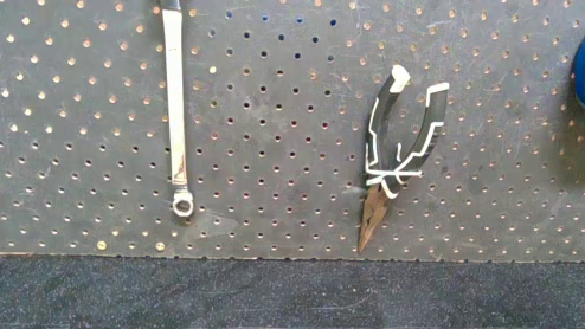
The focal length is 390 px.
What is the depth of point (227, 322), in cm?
30.2
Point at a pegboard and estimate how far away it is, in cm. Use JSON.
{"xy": [551, 184], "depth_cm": 36.1}
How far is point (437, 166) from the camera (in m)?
0.344
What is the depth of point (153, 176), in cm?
32.9
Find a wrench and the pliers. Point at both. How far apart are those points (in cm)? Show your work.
Wrench: at (180, 154), depth: about 31.7 cm
Pliers: at (387, 173), depth: about 32.8 cm
Gap across the image: about 17.4 cm
Depth gap = 32.8 - 31.7 = 1.1 cm
Total distance = sqrt(gap across the image^2 + depth gap^2) = sqrt(17.4^2 + 1.1^2) = 17.4 cm
